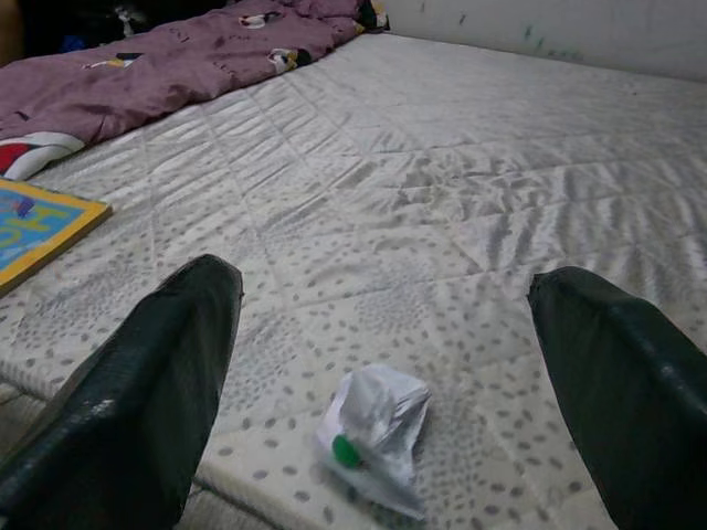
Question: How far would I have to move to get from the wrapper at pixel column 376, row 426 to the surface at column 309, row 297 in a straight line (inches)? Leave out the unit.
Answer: 5.5

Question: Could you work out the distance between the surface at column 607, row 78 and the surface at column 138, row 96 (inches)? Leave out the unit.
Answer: 40.3

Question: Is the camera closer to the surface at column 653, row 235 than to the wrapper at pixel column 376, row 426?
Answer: No

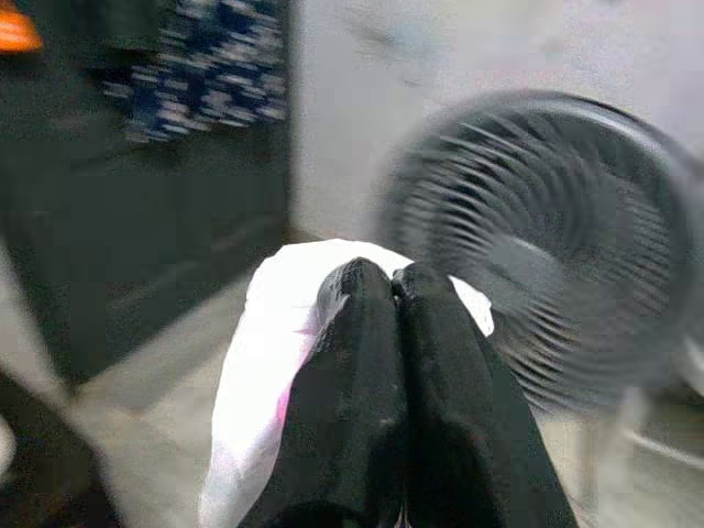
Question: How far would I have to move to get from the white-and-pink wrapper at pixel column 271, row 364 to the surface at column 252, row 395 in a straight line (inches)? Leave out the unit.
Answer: 0.3

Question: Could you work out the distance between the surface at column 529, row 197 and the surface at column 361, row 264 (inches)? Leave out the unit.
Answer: 10.4

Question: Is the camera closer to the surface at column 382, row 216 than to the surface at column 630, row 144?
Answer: No

